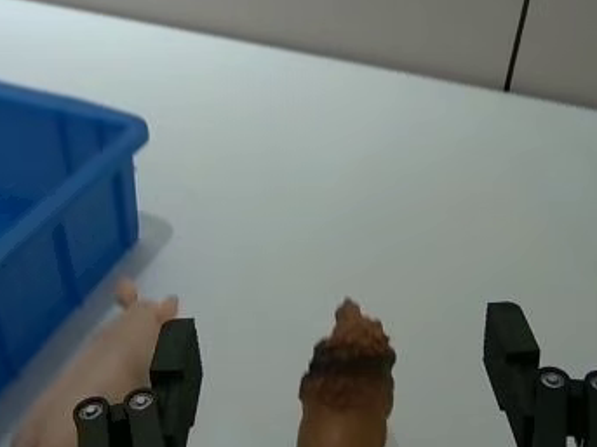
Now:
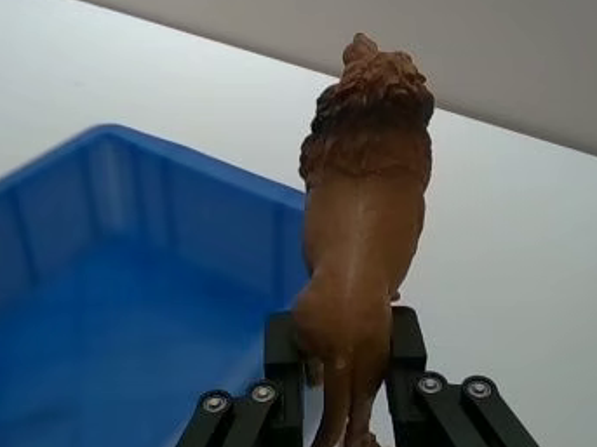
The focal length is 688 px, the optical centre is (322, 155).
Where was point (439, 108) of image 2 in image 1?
[243, 43]
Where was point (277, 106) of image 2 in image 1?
[82, 52]
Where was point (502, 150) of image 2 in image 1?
[297, 71]
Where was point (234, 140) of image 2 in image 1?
[37, 84]
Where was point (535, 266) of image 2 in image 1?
[321, 161]
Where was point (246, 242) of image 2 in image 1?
[36, 159]
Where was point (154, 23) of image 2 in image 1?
out of view
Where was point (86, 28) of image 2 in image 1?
out of view
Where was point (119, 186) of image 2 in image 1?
out of view
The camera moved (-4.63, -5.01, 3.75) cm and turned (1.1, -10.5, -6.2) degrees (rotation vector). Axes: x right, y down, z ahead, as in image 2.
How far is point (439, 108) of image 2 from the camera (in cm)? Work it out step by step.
In image 1: (243, 43)
Lens distortion: small
With the camera's turn undone = (243, 43) rotated by (-1.1, 10.5, 6.2) degrees = (381, 56)
Disparity in x = 381 - 439 = -58 px
Pixels from centre = 381 - 322 = 59 px
Depth = (focal length * move right - pixels from centre * move ahead) / disparity = (688 * (-4.63) - 59 * 3.75) / (-58) = (-3185.44 - 221.25) / (-58) = -3406.69 / (-58) = 58.7 cm
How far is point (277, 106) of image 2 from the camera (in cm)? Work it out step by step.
In image 1: (82, 52)
Lens distortion: small
With the camera's turn undone = (82, 52) rotated by (-1.1, 10.5, 6.2) degrees = (228, 52)
Disparity in y = 52 - 106 = -54 px
Pixels from centre = 52 - 155 = -103 px
Depth = (focal length * move down - pixels from centre * move ahead) / disparity = (688 * (-5.01) - (-103) * 3.75) / (-54) = (-3446.88 - (-386.25)) / (-54) = -3060.63 / (-54) = 56.7 cm
